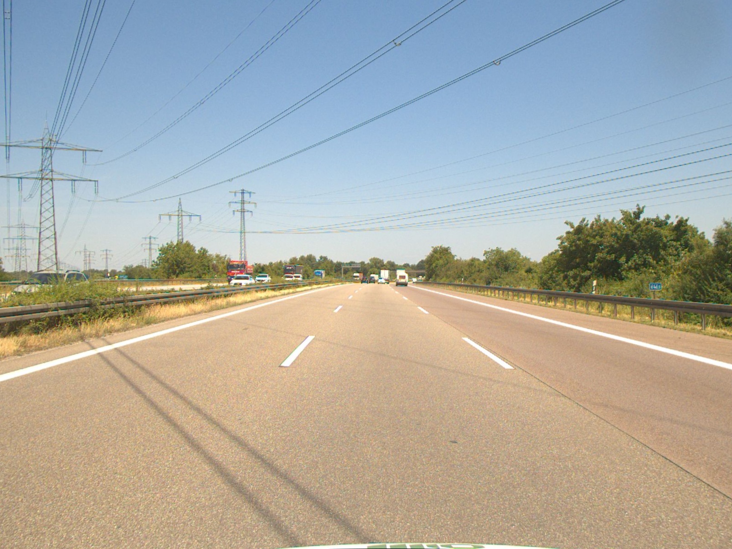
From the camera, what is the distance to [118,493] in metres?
5.19

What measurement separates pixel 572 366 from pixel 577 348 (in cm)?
343

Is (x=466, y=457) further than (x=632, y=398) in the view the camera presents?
No

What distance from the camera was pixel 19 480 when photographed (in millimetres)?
5580

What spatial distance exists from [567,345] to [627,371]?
4.46 m

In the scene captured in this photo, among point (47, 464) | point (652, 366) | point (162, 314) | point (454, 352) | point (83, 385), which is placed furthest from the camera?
point (162, 314)

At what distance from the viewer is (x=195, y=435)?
23.2 ft

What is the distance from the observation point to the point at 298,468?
5966 mm

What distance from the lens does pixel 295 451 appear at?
21.4 ft

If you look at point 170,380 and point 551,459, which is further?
point 170,380

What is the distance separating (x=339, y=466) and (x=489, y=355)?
28.7 ft

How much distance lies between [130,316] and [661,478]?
20.6 m

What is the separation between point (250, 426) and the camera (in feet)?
24.6

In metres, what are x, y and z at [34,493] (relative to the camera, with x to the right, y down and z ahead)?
(-2.33, 1.47, 5.26)

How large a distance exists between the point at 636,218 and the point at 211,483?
46.1 meters

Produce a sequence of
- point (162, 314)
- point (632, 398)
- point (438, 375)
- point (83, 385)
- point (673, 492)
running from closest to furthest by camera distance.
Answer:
point (673, 492) → point (632, 398) → point (83, 385) → point (438, 375) → point (162, 314)

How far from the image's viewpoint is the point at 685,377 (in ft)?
37.3

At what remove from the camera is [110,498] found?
16.9 feet

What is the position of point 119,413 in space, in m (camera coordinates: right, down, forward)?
(-2.73, 1.47, 8.27)

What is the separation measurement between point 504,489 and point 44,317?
14.8 metres

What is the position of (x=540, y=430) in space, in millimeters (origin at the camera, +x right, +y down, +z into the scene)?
(1762, 1509, 7446)

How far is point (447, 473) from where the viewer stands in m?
5.89

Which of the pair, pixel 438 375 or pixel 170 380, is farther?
pixel 438 375
